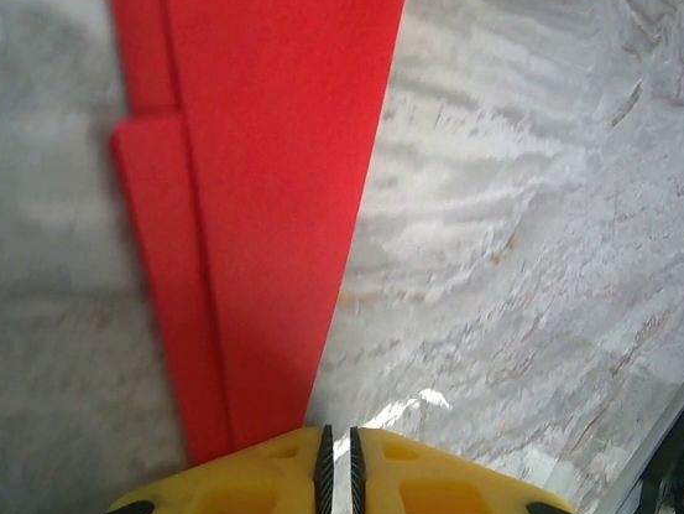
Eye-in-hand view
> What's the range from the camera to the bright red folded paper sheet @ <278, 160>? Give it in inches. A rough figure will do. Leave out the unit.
3
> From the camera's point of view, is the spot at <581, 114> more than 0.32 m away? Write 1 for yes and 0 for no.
0
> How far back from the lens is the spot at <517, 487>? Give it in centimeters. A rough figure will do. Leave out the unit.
7
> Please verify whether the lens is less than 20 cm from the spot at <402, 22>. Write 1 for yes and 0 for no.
1
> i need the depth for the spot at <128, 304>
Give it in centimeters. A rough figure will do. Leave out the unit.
6
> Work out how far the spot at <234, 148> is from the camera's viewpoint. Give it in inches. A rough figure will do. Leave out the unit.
3
